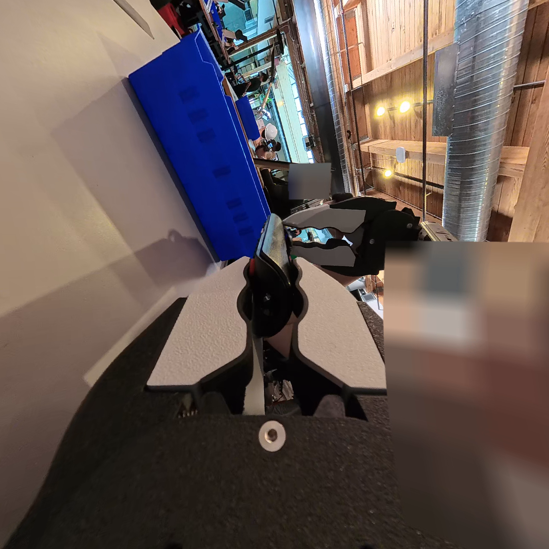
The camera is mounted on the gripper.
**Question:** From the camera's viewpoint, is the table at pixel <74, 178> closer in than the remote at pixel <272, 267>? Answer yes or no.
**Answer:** No.

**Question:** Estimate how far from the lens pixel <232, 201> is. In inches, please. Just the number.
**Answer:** 13.6

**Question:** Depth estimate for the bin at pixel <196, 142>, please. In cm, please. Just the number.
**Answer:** 30.6

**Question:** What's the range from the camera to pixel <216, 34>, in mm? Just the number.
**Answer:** 3615

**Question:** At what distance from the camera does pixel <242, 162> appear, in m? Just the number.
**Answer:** 0.314

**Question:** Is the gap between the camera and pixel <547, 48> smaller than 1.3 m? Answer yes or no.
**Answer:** No.

